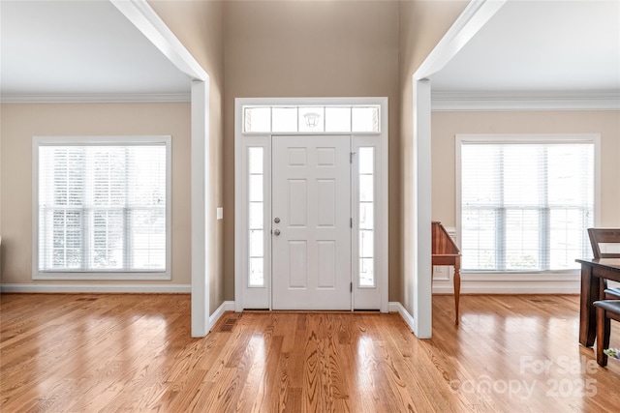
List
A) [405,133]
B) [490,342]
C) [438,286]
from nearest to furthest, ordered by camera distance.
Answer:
[490,342], [405,133], [438,286]

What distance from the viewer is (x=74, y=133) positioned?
5035 millimetres

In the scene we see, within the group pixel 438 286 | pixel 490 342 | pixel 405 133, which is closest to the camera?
pixel 490 342

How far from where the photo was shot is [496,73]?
4.23 meters

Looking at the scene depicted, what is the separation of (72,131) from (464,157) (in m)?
5.31

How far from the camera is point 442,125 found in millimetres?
4969

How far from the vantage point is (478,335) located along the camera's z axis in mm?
3404

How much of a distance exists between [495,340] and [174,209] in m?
4.06

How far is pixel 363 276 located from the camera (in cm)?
414

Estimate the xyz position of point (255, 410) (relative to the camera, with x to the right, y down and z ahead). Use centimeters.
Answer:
(-32, 118, 214)

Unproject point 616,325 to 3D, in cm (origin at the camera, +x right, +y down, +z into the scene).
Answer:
(297, 116, 361)

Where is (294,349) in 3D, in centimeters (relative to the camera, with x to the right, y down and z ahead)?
(-12, 117, 303)

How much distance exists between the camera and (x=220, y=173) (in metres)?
4.01

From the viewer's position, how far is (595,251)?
10.8ft

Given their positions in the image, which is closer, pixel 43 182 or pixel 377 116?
pixel 377 116

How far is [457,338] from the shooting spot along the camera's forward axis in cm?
333

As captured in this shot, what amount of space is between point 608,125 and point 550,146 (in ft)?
2.66

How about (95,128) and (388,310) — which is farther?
(95,128)

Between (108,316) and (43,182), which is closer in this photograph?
(108,316)

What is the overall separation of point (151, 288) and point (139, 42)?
123 inches

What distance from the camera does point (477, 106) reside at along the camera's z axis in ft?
16.2

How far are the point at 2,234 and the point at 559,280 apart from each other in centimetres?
755

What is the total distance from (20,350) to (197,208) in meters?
1.80
